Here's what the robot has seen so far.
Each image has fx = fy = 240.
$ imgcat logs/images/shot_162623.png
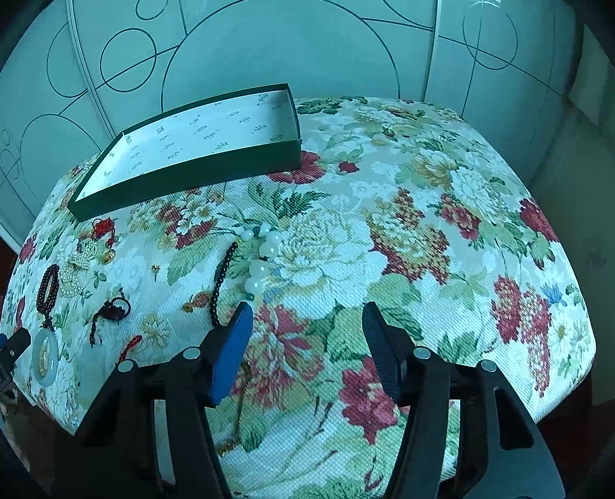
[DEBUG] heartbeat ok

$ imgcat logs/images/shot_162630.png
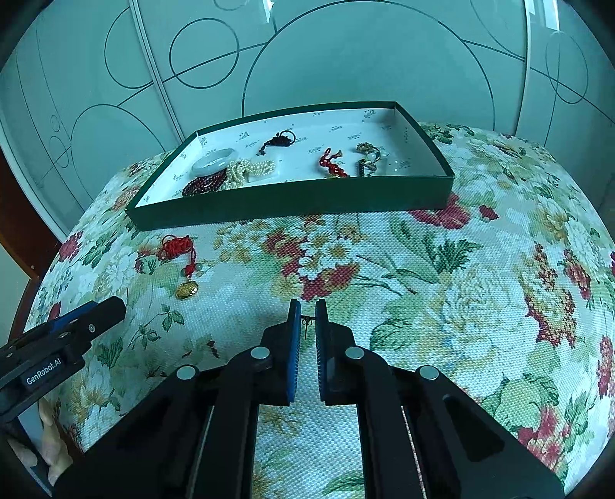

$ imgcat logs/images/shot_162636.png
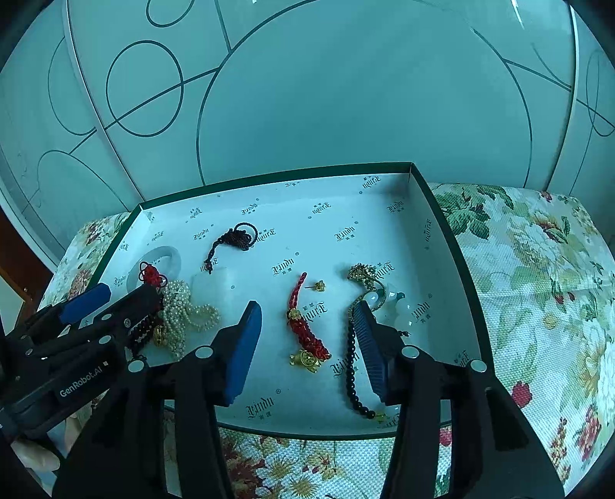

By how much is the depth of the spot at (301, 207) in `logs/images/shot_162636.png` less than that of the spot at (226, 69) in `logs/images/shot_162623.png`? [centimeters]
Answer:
9.5
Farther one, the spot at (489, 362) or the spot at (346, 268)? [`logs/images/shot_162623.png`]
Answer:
spot at (346, 268)
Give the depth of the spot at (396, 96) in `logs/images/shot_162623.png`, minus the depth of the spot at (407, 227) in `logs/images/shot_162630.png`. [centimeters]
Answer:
21.9
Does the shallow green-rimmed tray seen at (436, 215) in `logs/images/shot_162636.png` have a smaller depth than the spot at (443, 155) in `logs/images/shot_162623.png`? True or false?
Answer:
true
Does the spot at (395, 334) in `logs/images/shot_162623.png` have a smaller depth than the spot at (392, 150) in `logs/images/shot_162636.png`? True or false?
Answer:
true
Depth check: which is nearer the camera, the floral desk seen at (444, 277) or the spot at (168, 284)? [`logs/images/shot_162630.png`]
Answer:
floral desk seen at (444, 277)
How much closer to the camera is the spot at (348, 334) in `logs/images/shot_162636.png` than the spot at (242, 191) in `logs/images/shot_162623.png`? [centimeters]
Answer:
7.8
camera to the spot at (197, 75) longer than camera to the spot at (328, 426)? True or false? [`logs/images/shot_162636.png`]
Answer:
true
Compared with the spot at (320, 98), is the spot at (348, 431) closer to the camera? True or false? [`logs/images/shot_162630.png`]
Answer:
true
